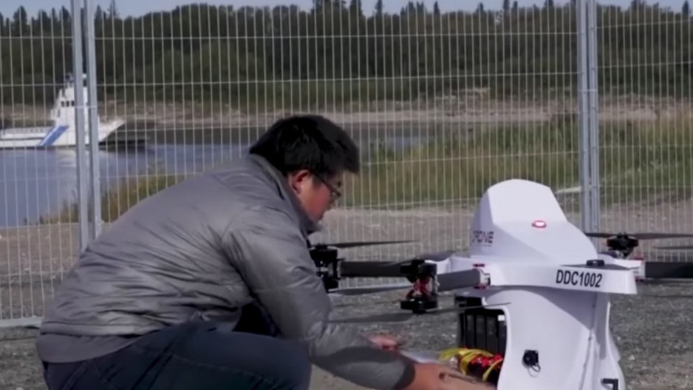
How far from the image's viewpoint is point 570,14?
411 inches

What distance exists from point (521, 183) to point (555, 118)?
522 cm

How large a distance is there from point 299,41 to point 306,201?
568 cm

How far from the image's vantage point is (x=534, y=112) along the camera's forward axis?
34.3ft

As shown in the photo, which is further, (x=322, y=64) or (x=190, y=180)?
(x=322, y=64)

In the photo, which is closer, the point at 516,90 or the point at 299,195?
the point at 299,195

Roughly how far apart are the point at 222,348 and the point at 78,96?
16.6ft

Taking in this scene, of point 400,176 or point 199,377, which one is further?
point 400,176

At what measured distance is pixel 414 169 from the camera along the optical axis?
10.1 m

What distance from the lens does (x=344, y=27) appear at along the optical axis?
980 cm

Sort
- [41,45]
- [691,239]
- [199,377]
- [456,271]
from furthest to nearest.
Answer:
[691,239]
[41,45]
[456,271]
[199,377]

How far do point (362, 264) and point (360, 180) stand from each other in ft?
14.0

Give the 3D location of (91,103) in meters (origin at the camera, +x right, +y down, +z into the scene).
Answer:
(-1.57, -0.57, 8.73)

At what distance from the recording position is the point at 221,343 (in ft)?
13.0

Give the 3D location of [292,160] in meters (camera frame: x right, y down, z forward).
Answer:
(-0.16, -0.10, 4.09)

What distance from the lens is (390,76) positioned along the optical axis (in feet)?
32.6

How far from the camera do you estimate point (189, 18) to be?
923 cm

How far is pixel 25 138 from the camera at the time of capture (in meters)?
8.80

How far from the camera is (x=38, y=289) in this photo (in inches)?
361

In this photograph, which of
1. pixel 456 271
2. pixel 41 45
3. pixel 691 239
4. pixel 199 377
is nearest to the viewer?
pixel 199 377

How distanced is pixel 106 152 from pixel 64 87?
487 mm

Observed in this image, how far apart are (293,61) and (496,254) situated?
471 cm

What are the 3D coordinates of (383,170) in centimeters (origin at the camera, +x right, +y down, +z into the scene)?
(26, -17, 994)
